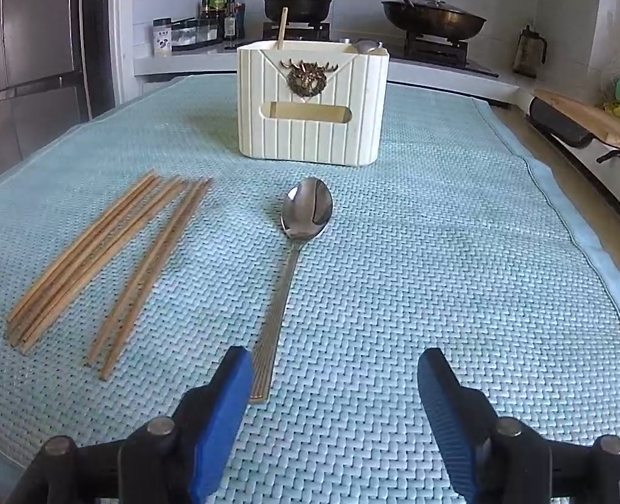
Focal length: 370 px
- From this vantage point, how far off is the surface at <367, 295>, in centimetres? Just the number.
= 23.6
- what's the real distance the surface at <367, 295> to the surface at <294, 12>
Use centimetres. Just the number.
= 103.7
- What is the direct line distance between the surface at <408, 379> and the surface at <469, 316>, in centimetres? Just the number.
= 6.8
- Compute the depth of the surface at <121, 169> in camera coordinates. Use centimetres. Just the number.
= 39.3
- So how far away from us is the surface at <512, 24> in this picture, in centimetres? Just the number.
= 105.2
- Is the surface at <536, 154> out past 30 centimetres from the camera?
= Yes
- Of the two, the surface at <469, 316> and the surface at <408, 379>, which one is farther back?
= surface at <469, 316>
